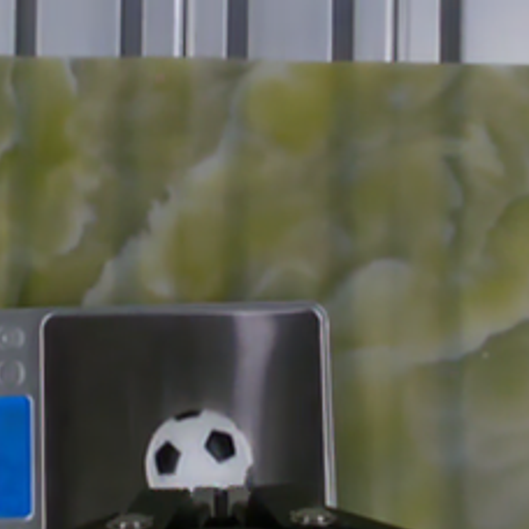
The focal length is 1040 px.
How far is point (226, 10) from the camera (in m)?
0.403
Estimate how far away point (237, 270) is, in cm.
39.6
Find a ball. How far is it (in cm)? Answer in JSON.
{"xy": [198, 455], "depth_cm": 34.3}
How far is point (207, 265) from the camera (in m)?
0.397
